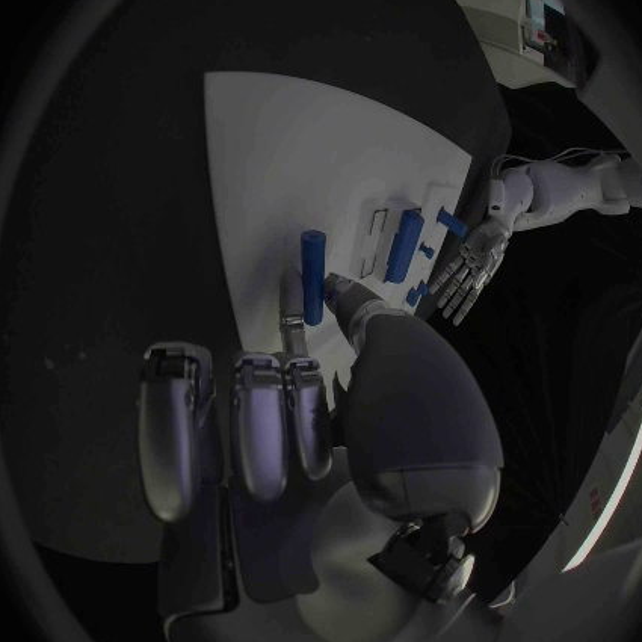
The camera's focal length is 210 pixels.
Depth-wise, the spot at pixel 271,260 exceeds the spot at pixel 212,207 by 1.5 in.
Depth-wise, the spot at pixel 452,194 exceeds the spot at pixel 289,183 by 5.7 in.
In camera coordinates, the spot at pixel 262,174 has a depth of 3.8 in.
